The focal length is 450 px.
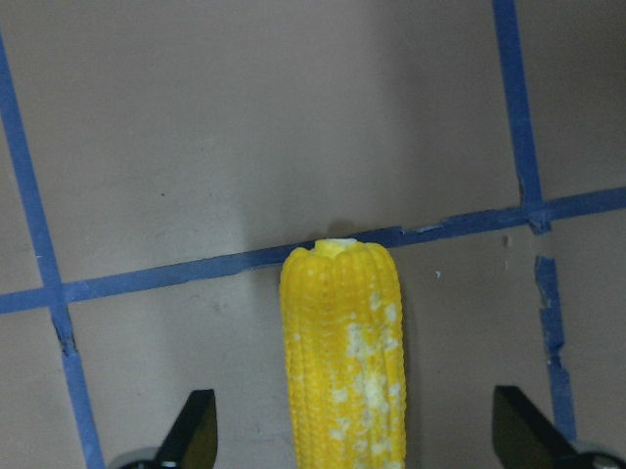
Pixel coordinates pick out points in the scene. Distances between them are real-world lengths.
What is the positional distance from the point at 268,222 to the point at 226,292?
41mm

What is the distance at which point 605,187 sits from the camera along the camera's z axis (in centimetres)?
21.0

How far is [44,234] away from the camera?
22.4 centimetres

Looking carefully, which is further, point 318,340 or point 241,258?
point 241,258

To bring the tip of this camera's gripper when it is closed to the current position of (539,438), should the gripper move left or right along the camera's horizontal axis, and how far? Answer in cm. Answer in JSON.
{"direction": "right", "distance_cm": 4.4}

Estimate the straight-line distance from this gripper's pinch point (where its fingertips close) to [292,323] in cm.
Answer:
3.9

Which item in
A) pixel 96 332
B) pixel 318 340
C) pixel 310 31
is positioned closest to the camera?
pixel 318 340

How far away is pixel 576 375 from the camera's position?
221mm

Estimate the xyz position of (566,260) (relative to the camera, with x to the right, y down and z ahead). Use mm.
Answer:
(119, 11, 215)

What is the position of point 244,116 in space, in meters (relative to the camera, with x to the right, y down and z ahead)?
(-0.034, -0.056, 0.214)

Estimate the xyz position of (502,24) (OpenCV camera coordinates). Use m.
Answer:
(0.084, -0.095, 0.204)

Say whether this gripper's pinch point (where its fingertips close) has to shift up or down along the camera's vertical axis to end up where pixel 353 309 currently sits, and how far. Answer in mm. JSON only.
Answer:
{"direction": "up", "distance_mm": 29}

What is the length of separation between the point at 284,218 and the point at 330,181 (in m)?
0.03

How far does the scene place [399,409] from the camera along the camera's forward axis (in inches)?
7.36

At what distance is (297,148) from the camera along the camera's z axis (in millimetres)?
214

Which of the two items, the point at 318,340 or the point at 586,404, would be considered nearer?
the point at 318,340

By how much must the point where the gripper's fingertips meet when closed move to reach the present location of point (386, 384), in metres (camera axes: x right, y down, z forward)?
(0.016, 0.002, 0.020)

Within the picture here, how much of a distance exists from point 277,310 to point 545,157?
145 millimetres

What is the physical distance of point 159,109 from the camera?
21.5 centimetres

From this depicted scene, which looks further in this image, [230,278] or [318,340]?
[230,278]

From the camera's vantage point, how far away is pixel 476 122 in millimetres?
209

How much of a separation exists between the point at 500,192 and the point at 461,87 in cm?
5.2

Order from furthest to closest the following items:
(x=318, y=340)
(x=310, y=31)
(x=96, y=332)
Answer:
(x=96, y=332) > (x=310, y=31) > (x=318, y=340)

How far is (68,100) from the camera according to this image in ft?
0.71

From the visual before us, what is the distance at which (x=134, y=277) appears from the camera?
0.22 meters

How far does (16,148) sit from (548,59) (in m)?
0.25

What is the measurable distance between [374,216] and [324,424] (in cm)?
9.5
